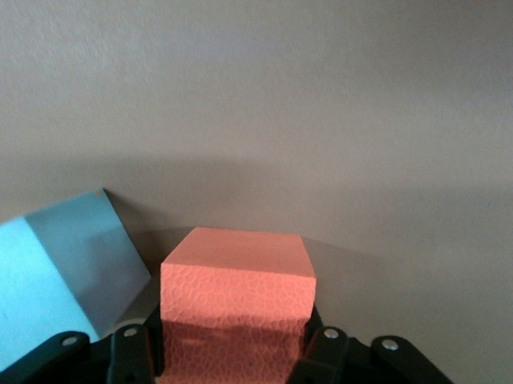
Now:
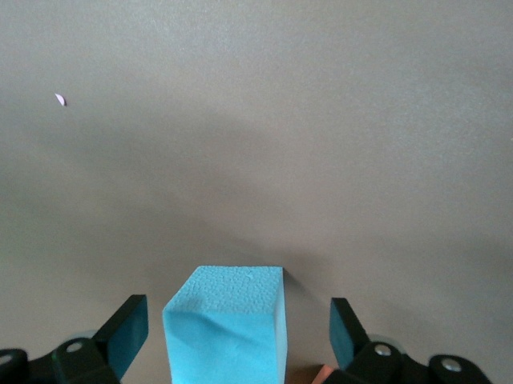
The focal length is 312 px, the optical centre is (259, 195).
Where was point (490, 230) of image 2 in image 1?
[285, 52]
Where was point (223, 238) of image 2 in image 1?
[25, 182]
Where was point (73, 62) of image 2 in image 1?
out of view
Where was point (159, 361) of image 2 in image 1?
hidden
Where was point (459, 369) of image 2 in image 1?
on the gripper
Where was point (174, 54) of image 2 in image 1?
out of view
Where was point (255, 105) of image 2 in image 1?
out of view
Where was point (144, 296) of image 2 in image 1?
on the gripper
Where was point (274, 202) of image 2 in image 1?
[55, 117]
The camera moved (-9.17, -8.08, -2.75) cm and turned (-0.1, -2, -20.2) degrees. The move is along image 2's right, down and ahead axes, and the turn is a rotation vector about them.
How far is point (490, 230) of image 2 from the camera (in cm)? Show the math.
In image 1: (285, 52)
Lens distortion: small
With the camera's turn undone = (285, 52) rotated by (0.1, 2, 20.2) degrees = (344, 70)
Shift in y = 70 − 230 = -160 px
Pixels from centre = 70 − 195 = -125 px
Depth = (focal length × move down − pixels from centre × move ahead) / shift = (312 × (-8.08) − (-125) × (-2.75)) / (-160) = (-2520.96 − 343.75) / (-160) = -2864.71 / (-160) = 17.9 cm
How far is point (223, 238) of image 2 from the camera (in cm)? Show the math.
In image 1: (25, 182)
Lens distortion: small
With the camera's turn undone = (25, 182) rotated by (0.1, 2, 20.2) degrees = (60, 106)
Shift in x = 60 − 223 = -163 px
Pixels from centre = 60 − 259 = -199 px
Depth = (focal length × move right − pixels from centre × move ahead) / shift = (312 × (-9.17) − (-199) × (-2.75)) / (-163) = (-2861.04 − 547.25) / (-163) = -3408.29 / (-163) = 20.9 cm
